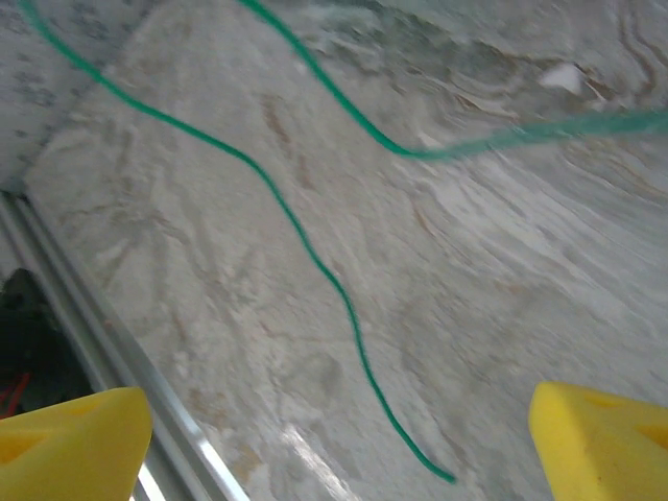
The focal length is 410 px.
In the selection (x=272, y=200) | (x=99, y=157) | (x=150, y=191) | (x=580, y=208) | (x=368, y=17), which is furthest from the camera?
(x=99, y=157)

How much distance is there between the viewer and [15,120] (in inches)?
20.83

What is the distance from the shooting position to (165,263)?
0.323m

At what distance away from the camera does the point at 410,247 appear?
23.1cm

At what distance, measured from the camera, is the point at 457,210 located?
0.226 m

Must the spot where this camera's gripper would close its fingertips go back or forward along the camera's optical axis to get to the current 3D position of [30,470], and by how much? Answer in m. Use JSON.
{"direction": "back", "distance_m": 0.032}

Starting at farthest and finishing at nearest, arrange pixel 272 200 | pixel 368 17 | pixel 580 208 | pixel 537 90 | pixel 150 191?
pixel 150 191
pixel 368 17
pixel 272 200
pixel 537 90
pixel 580 208

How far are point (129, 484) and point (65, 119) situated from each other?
0.631 meters

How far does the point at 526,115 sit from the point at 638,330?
12.7cm

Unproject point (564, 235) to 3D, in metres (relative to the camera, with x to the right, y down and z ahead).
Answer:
(0.111, -0.008, 0.196)

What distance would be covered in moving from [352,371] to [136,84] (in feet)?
1.418

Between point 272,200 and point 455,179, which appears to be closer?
point 455,179

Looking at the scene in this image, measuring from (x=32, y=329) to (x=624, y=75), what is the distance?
46.1 centimetres

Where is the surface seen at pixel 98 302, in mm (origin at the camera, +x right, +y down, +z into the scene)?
(-201, 44, 344)

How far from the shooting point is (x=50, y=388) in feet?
1.056

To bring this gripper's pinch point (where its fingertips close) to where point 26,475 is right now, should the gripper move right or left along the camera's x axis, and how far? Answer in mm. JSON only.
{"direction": "left", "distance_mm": 47}

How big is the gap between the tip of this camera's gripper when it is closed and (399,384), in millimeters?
120

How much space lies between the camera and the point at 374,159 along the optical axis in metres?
0.267

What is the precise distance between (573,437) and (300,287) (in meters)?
0.189

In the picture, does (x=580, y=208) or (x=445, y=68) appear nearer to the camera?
(x=580, y=208)

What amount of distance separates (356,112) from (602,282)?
18.9 centimetres

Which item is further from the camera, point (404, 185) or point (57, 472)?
point (404, 185)

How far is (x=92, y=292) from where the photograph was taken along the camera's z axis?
0.353 m

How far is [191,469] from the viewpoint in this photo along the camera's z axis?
0.240m

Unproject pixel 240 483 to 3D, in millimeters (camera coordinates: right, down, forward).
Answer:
(-52, 128, 223)

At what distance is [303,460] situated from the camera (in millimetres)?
212

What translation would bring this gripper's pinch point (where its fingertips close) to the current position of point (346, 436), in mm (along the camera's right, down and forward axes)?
(4, 59, 113)
